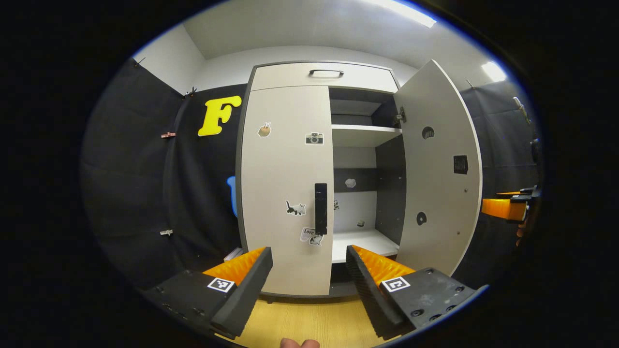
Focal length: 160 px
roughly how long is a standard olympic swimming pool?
an olympic swimming pool is 50 metres long.
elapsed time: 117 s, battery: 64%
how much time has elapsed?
117 seconds
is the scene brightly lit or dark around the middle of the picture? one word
bright
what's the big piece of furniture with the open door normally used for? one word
storage
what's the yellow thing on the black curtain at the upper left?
a yellow letter f
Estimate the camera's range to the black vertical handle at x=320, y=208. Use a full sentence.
The camera's distance to the black vertical handle at x=320, y=208 comes out to 36.3 centimeters.
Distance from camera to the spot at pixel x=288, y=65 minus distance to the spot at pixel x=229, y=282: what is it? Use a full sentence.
The spot at pixel x=288, y=65 sits deeper in the scene than the spot at pixel x=229, y=282, by 35.5 centimeters.
